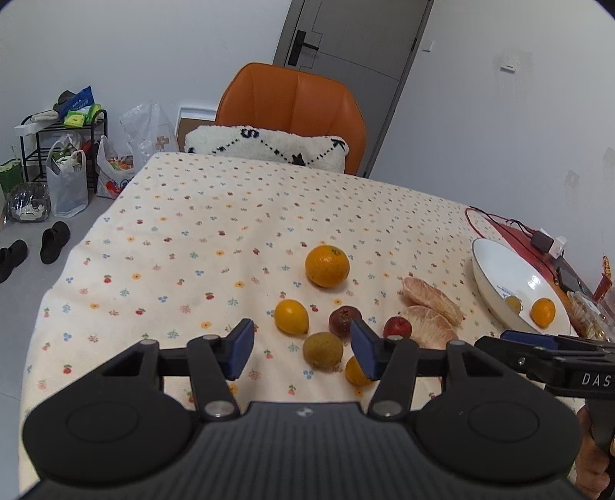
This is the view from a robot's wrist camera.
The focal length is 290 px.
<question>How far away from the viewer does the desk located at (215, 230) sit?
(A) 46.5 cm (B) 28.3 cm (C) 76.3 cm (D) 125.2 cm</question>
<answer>B</answer>
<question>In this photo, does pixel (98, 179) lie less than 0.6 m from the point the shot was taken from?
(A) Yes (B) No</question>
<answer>B</answer>
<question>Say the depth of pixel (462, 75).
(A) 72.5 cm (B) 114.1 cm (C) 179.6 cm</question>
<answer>B</answer>
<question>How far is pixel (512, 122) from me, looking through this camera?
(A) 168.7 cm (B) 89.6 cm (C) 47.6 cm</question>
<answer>B</answer>
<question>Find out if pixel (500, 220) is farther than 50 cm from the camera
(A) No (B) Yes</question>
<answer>B</answer>
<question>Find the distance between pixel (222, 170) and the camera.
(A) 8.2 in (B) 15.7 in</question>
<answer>B</answer>
